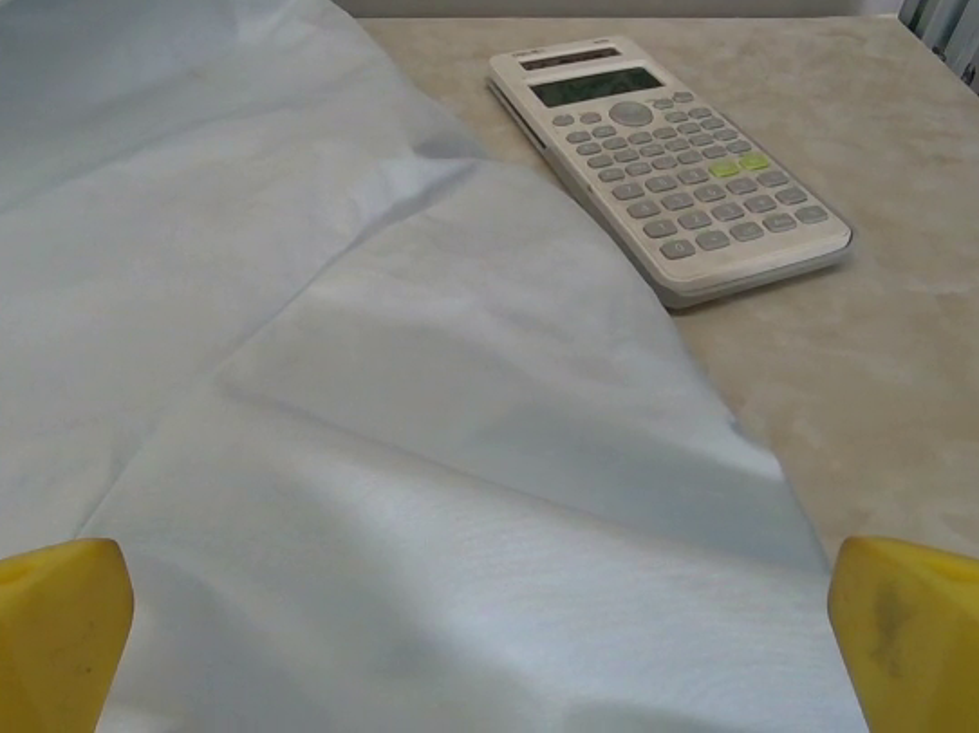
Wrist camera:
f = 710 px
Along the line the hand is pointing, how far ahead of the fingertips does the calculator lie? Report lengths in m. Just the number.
0.179
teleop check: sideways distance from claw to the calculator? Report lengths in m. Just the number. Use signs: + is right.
+0.082
